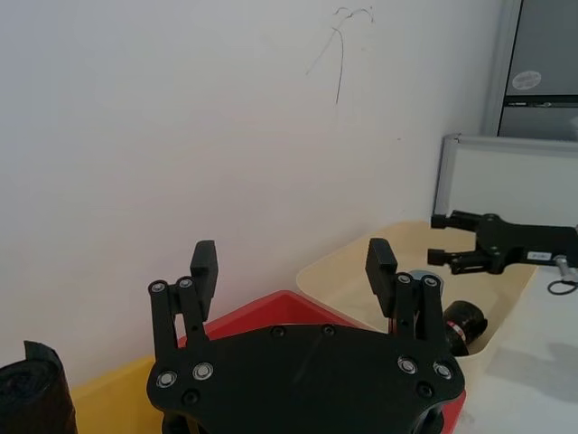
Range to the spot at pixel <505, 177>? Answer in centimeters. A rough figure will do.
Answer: 82 cm from the camera.
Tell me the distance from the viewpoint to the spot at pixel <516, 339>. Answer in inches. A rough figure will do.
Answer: Approximately 22 in.
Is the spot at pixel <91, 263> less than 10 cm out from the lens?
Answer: no
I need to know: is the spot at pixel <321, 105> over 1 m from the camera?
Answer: no
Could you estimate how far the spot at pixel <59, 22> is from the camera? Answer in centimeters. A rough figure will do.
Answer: It's roughly 28 cm from the lens.
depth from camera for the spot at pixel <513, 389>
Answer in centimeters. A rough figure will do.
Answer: It's 46 cm away.
